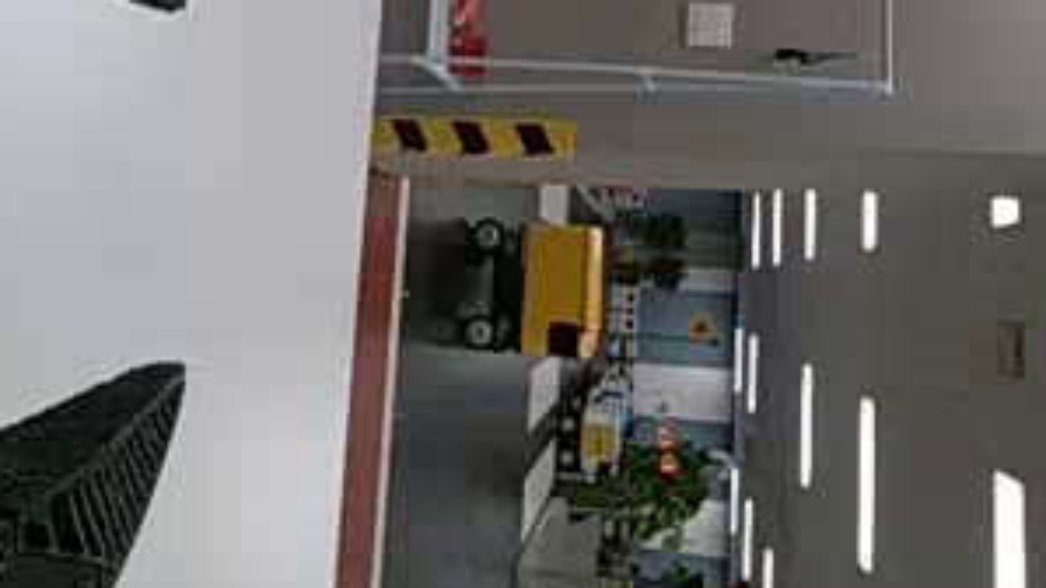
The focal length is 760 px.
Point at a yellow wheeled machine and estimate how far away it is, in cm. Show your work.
Pixel: (536, 309)
Endpoints: (528, 355), (536, 226)
Apparent size = √((536 - 528)² + (355 - 226)²) = 129 px
True size ≈ 71.2 cm
Depth = focal length × true size / apparent size = 760 × 71.2 / 129 = 419.5 cm
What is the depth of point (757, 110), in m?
2.06
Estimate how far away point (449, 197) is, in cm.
390.3
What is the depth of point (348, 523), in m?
2.71
